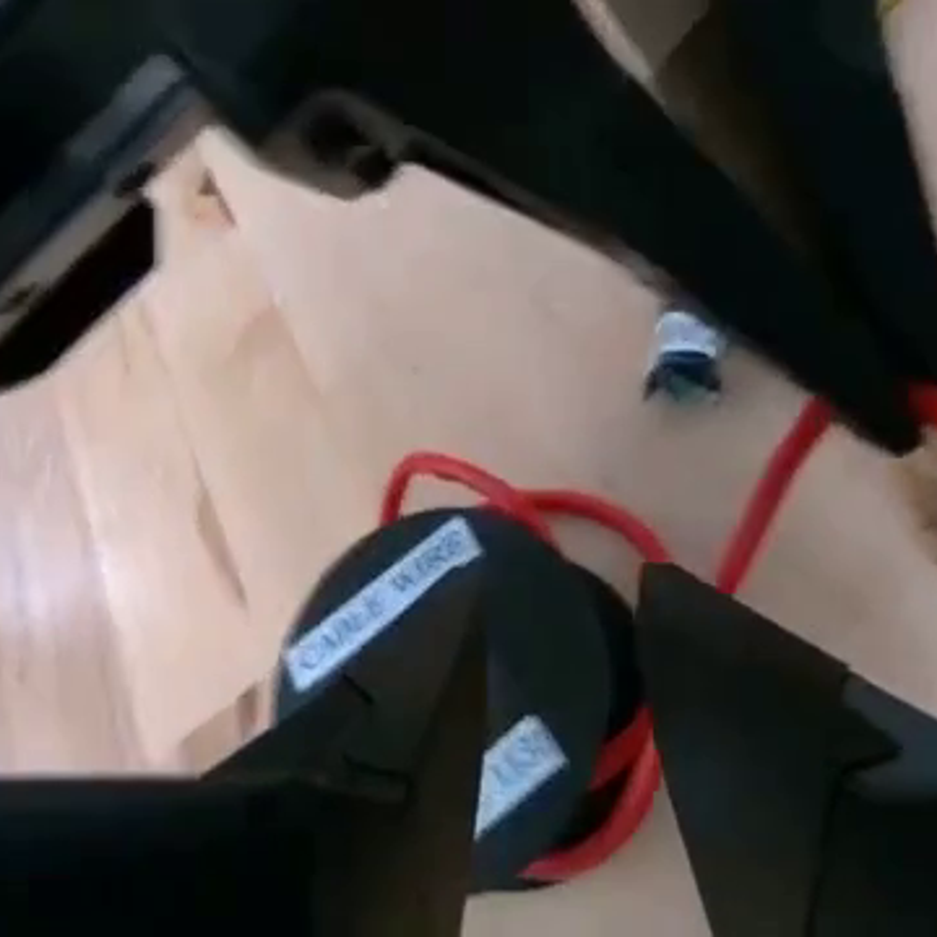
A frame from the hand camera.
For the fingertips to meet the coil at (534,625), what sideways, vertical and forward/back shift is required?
2 mm left, 18 mm down and 25 mm forward.
